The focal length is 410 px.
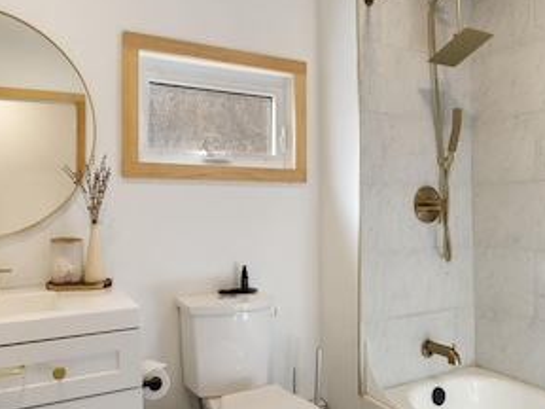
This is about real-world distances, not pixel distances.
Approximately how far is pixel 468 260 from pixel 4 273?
7.01 feet

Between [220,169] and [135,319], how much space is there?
2.75 ft

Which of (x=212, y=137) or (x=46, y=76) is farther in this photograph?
(x=212, y=137)

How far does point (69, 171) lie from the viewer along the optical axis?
4.71ft

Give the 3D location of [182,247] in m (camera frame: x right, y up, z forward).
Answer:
(-0.40, -0.18, 1.69)

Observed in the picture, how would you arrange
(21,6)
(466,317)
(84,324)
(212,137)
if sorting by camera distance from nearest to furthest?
(84,324)
(21,6)
(212,137)
(466,317)

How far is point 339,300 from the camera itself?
196 centimetres

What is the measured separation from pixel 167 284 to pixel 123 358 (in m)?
0.58

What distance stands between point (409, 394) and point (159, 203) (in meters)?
1.39

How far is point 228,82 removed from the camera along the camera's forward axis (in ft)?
6.11

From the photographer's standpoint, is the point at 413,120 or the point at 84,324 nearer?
the point at 84,324

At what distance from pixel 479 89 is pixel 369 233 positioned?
3.23ft

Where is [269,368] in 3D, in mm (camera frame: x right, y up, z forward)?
(-40, -744, 1874)

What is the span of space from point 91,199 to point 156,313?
53cm

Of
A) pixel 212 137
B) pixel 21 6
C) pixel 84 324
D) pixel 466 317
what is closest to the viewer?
pixel 84 324

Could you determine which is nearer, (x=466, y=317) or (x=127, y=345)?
(x=127, y=345)

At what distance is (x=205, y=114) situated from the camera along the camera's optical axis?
1.80 m

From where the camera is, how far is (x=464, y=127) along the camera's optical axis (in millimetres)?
2297

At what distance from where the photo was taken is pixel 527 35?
6.95 ft

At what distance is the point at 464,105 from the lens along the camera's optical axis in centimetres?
228

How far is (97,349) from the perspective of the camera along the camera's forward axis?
1.03m

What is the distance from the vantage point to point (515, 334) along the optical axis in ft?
7.00

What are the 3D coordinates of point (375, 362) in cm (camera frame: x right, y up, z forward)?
(43, -71, 193)
